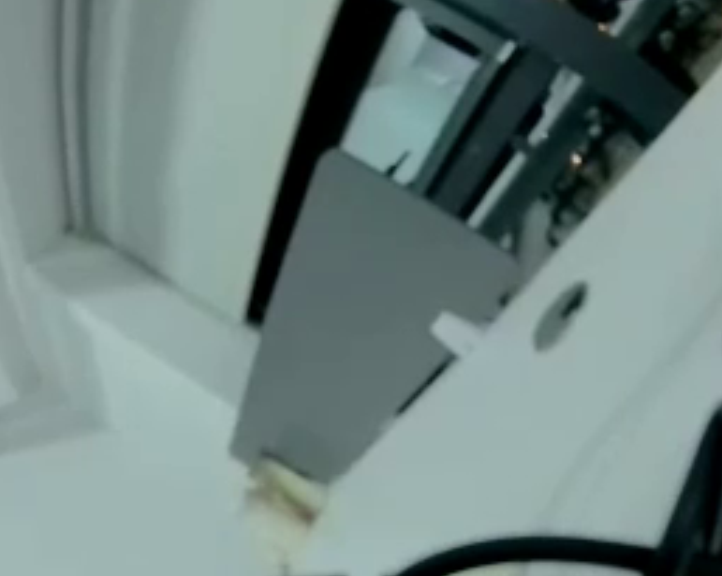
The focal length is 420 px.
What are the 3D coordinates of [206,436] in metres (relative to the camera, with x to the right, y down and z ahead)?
(-0.454, 0.421, 1.136)

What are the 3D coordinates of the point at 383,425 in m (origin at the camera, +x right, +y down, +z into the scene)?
(0.036, 0.217, 0.646)

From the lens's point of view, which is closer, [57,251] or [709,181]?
[709,181]

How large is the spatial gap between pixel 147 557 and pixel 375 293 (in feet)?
4.674

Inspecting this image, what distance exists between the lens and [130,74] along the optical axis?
2.671 feet

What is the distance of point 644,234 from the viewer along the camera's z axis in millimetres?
263

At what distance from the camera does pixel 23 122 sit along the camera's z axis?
2.675 feet

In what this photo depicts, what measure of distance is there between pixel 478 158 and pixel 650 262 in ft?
1.706

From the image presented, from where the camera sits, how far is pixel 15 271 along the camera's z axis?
1081mm

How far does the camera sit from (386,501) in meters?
0.457

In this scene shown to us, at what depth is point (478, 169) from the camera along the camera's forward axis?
72.7cm

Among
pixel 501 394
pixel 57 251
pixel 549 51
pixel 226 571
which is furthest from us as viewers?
pixel 226 571

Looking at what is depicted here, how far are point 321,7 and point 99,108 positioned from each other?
1.971 ft

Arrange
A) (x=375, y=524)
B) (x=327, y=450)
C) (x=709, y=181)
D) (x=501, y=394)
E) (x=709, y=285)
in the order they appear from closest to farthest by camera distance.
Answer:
(x=709, y=285) → (x=709, y=181) → (x=501, y=394) → (x=375, y=524) → (x=327, y=450)

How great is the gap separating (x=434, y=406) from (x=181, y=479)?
1.389 meters

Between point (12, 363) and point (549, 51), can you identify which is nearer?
point (549, 51)

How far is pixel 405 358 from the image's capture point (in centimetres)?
54.6

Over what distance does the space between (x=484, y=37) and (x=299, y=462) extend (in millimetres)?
831

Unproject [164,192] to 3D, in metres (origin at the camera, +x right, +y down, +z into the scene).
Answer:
(-0.458, -0.236, 0.964)

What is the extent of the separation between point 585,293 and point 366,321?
0.288 metres

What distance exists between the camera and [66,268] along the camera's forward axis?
1057 millimetres

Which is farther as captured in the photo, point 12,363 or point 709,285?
point 12,363

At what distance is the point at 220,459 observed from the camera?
3.923ft
